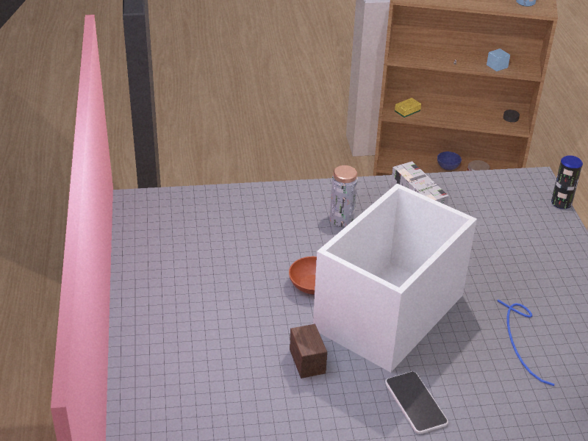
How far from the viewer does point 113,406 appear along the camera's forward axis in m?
1.890

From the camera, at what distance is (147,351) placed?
200.8 cm

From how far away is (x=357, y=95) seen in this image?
13.371 feet

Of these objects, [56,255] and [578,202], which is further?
[578,202]

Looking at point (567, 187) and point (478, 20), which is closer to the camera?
point (567, 187)

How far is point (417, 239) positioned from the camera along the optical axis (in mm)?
2158

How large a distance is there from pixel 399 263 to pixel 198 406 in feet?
1.997

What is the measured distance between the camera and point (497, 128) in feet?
11.764

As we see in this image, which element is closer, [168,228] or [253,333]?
[253,333]

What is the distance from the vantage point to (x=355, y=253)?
6.779ft

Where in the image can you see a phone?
(416, 402)

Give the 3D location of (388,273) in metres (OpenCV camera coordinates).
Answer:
(0.218, 0.121, 2.221)

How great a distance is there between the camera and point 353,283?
6.289ft

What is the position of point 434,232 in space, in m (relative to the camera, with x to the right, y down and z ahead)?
(0.309, 0.027, 2.113)

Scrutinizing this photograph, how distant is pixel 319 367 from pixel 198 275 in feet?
1.328

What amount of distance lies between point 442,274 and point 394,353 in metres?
0.197

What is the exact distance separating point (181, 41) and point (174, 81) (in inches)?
16.57

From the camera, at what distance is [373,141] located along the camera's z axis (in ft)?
13.883

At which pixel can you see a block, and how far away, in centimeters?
(308, 350), 193.2 centimeters
